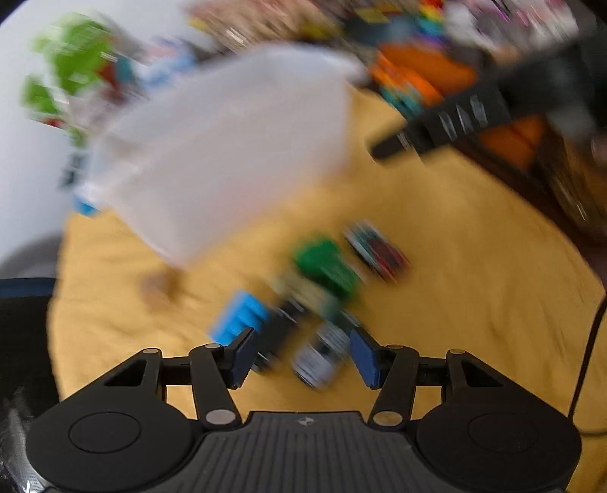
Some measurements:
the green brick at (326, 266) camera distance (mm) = 226
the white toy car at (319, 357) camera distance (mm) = 197
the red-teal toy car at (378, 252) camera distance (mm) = 232
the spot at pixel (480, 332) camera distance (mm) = 192
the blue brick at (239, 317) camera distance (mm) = 211
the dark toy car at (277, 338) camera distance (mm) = 209
